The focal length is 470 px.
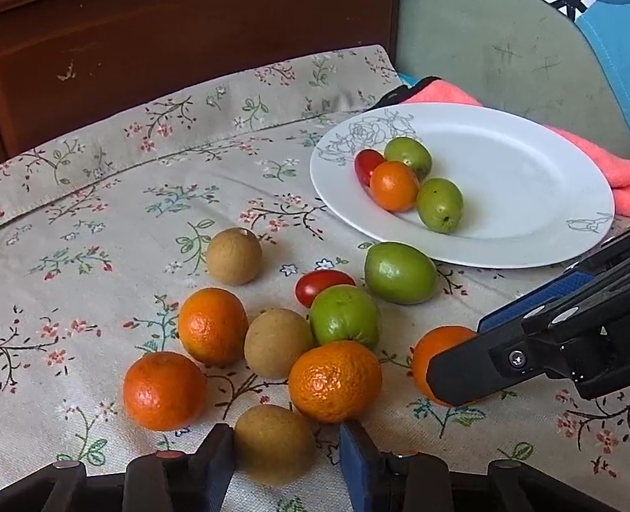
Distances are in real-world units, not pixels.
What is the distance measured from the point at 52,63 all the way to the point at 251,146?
0.174 metres

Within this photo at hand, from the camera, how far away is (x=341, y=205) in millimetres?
271

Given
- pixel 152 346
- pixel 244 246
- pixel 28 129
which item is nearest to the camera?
pixel 152 346

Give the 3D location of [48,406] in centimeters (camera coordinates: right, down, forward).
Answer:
(-11.4, 6.1, 17.1)

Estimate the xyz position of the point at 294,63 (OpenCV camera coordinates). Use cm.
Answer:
(-1.8, -18.4, 42.6)

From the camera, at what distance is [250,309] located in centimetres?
21.9

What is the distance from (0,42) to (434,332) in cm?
34.5

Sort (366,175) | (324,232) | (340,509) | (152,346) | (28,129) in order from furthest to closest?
(28,129) → (366,175) → (324,232) → (152,346) → (340,509)

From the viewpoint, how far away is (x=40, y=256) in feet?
0.834

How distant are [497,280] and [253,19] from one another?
32.0 cm

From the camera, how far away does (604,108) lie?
0.378 metres

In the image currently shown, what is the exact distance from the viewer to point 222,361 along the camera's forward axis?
181mm

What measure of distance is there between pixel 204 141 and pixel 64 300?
0.193 metres

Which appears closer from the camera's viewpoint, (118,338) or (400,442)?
(400,442)

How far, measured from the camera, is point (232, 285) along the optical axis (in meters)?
0.225

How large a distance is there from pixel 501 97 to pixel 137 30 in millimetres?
367

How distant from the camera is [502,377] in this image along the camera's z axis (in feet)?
0.435

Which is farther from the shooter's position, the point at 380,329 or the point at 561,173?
the point at 561,173

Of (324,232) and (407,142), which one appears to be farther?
(407,142)

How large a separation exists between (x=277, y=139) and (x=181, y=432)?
0.266m

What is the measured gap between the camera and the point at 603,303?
0.268ft

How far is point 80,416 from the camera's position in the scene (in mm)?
168

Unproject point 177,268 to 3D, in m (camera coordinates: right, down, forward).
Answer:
(-0.072, 0.006, 0.242)
